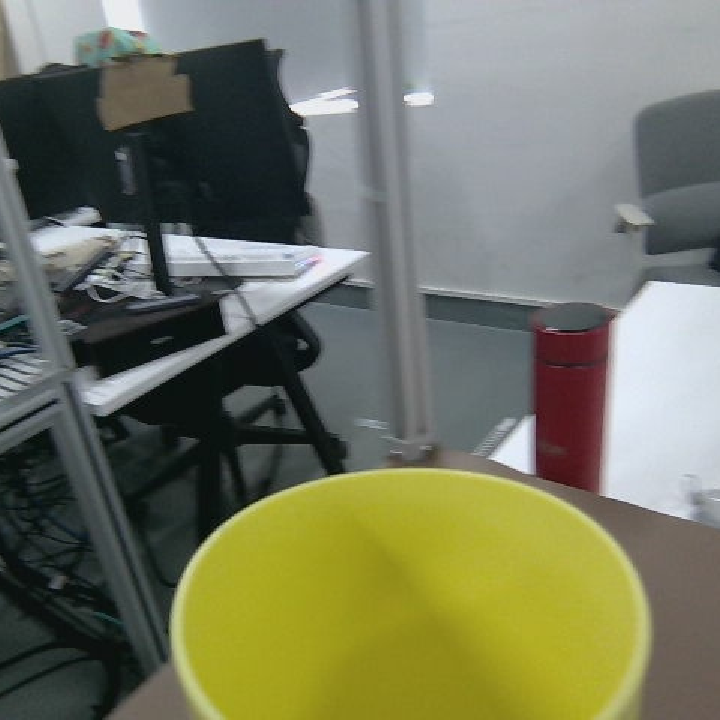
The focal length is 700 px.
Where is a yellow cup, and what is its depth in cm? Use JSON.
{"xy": [381, 593], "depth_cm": 15.7}
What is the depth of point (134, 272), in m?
1.413
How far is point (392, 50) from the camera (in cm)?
52.5
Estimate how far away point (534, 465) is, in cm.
61.0
